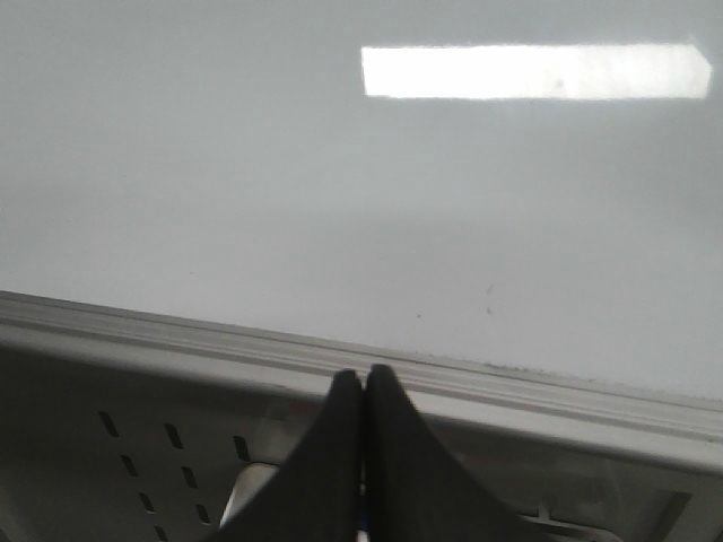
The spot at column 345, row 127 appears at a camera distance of 8.4 in.
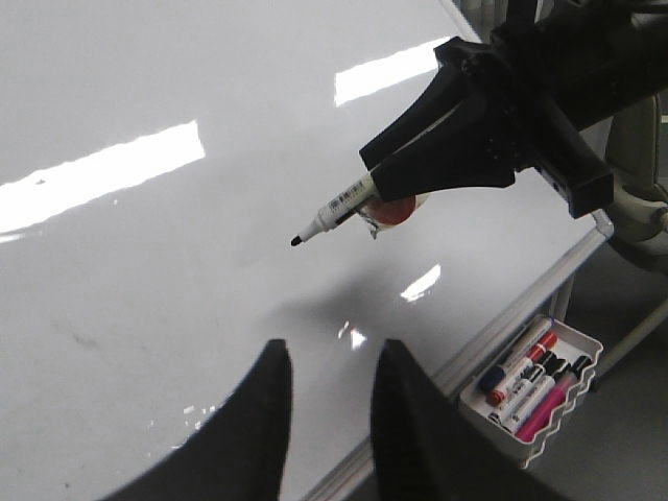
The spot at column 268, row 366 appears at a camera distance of 4.2 in.
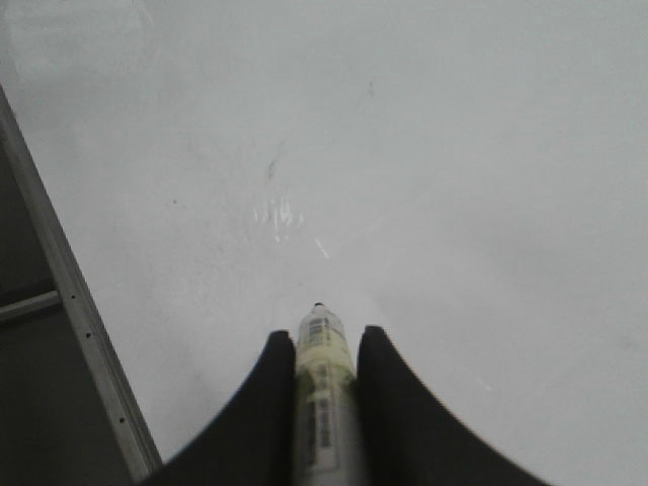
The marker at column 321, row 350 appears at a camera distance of 4.2 in.
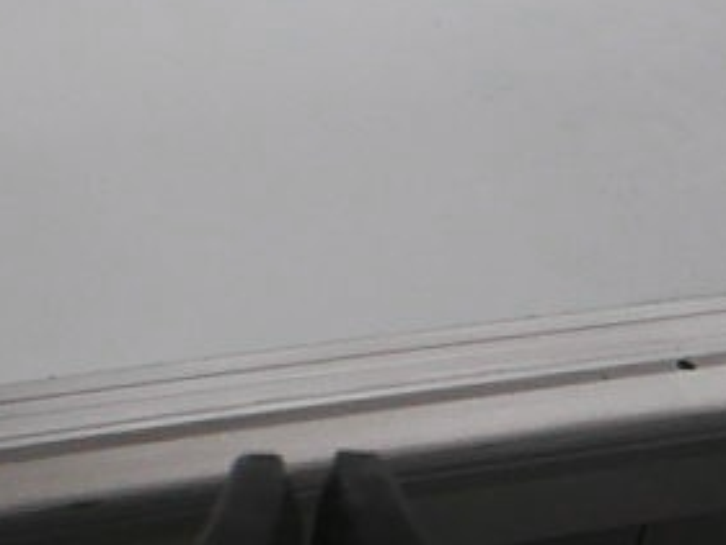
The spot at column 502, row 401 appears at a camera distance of 7.8 in.
